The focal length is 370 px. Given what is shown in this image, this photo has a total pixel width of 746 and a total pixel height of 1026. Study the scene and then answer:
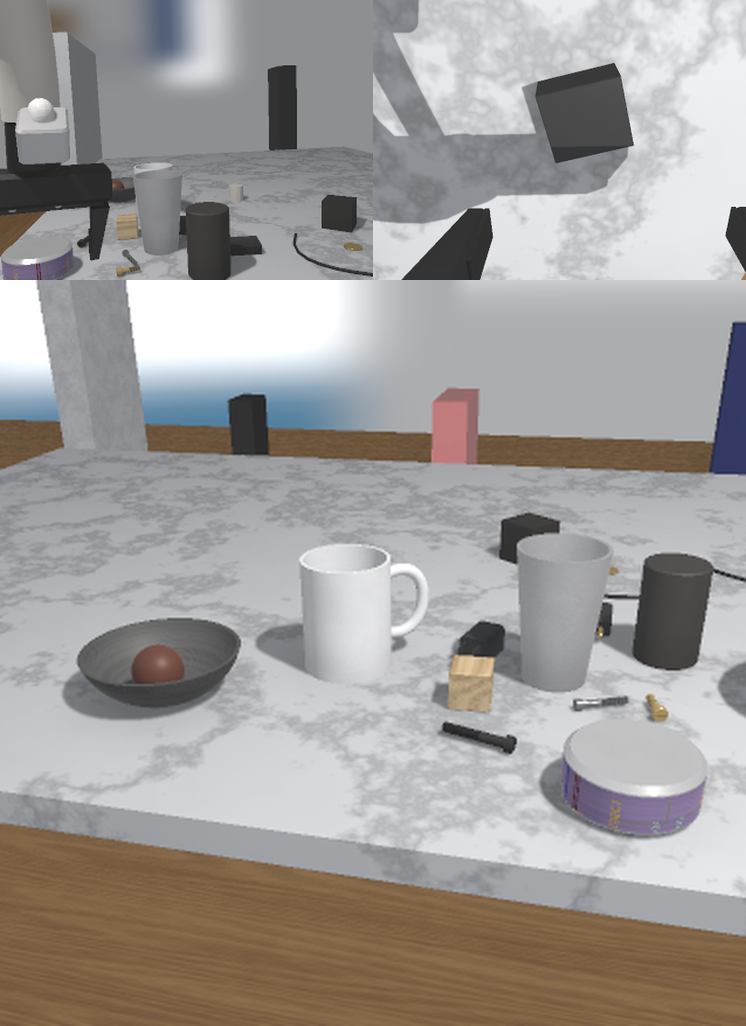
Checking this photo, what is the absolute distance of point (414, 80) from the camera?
0.19m

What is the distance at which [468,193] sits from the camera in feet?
0.73

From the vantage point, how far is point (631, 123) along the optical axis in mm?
202

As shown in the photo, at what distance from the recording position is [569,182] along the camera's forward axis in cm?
21.9

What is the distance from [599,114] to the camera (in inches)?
6.88

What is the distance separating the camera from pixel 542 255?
244 mm

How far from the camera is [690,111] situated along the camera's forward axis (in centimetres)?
19.8

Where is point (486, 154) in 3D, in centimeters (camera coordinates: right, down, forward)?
(-4.0, 0.9, 21.1)

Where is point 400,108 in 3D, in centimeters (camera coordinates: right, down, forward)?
(-8.3, -1.6, 19.9)

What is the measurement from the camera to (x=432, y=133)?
0.20 metres

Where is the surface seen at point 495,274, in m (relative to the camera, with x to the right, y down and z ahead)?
(-0.043, 0.090, 0.251)

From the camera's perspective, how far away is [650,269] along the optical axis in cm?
25.0
